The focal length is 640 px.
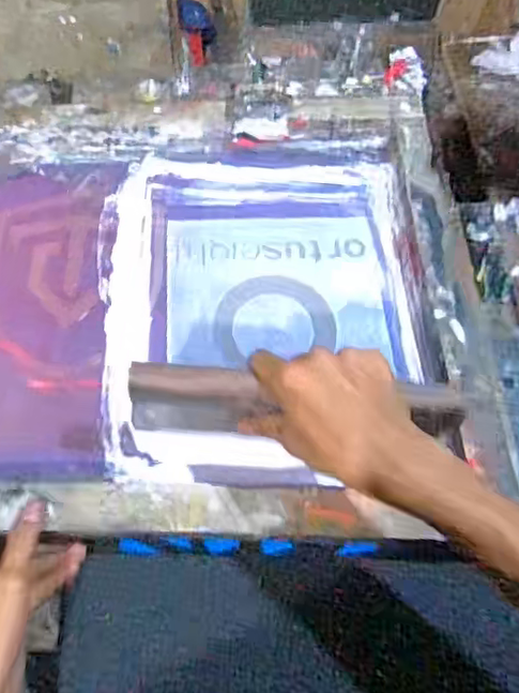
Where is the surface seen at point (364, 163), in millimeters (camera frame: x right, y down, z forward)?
(119, -212, 730)

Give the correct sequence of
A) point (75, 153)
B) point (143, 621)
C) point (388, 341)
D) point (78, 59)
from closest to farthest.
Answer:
point (143, 621) → point (388, 341) → point (75, 153) → point (78, 59)

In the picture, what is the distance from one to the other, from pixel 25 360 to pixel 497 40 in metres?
0.693

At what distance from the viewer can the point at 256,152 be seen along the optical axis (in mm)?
725

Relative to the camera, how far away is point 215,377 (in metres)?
0.489

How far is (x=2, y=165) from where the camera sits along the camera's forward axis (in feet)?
2.347

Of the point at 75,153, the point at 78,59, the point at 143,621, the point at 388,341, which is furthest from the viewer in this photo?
the point at 78,59

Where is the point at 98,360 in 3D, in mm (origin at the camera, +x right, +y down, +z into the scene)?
(-159, 12, 631)

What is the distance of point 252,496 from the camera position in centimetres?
55.4

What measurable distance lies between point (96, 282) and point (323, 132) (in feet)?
1.017

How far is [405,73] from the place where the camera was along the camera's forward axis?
718mm

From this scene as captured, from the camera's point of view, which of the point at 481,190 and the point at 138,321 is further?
the point at 481,190

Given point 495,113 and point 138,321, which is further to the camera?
point 495,113

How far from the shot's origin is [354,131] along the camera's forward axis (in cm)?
72.3

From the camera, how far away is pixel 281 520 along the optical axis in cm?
54.3

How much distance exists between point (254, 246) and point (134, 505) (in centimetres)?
29.3

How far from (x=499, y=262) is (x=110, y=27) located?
57.8 cm

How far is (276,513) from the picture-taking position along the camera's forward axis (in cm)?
54.6

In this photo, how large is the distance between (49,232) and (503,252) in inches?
19.31

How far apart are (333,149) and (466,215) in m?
0.161

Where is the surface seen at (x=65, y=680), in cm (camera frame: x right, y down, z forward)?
(-15.6, 25.8, 54.8)

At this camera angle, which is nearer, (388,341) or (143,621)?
(143,621)

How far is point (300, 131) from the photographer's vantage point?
719 mm
